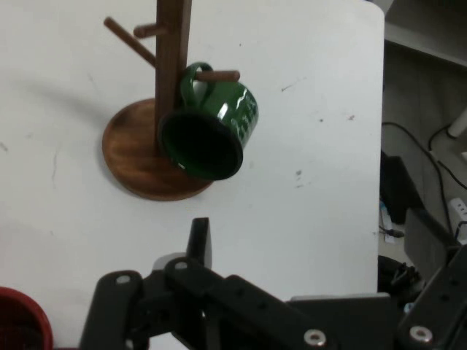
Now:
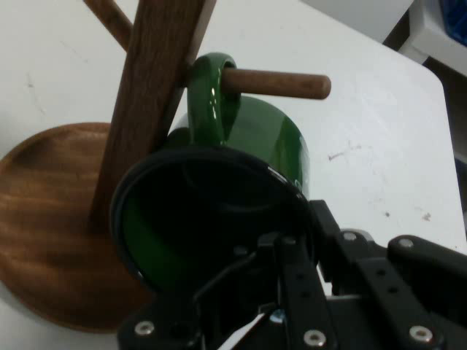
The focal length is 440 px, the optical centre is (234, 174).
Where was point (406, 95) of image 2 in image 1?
[347, 31]
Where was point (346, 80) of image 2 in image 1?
[298, 29]
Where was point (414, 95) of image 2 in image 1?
[355, 29]
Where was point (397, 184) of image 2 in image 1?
[331, 99]
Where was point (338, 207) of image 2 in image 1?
[286, 121]
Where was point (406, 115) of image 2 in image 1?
[345, 47]
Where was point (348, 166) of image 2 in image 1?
[295, 93]
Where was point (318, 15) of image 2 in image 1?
out of view
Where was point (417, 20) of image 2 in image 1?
out of view
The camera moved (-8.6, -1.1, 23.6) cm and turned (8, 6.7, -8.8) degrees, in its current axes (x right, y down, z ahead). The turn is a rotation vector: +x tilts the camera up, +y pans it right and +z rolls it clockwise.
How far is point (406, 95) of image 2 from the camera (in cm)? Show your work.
Match in image 1: (347, 31)
Lens distortion: small
Without the rotation = (347, 31) rotated by (-8, -6.7, 8.8) degrees = (306, 113)
Shift in x = 306 - 406 = -100 px
Pixels from centre = 306 - 234 = 72 px
Depth = (focal length * move right - pixels from centre * move ahead) / shift = (440 * (-8.6) - 72 * 23.6) / (-100) = (-3784 - 1699.2) / (-100) = -5483.2 / (-100) = 54.8 cm
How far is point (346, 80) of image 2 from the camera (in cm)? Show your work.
Match in image 1: (298, 29)
Lens distortion: small
Without the rotation = (298, 29) rotated by (-8, -6.7, 8.8) degrees = (261, 103)
Shift in x = 261 - 346 = -85 px
Pixels from centre = 261 - 234 = 27 px
Depth = (focal length * move right - pixels from centre * move ahead) / shift = (440 * (-8.6) - 27 * 23.6) / (-85) = (-3784 - 637.2) / (-85) = -4421.2 / (-85) = 52.0 cm
